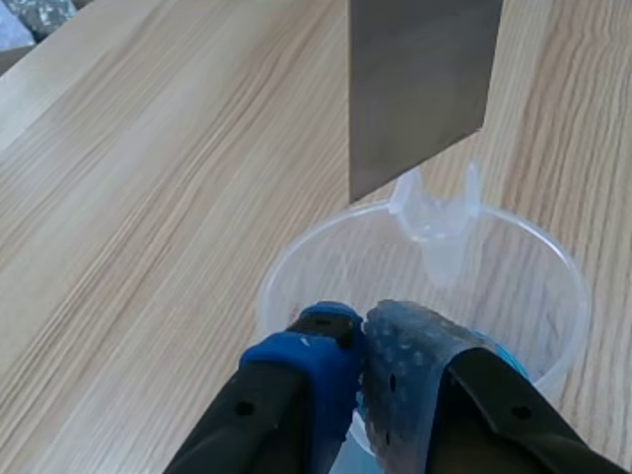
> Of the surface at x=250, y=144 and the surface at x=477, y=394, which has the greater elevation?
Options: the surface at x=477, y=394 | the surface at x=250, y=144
the surface at x=477, y=394
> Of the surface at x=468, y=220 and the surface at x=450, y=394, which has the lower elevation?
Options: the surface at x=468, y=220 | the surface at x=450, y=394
the surface at x=468, y=220
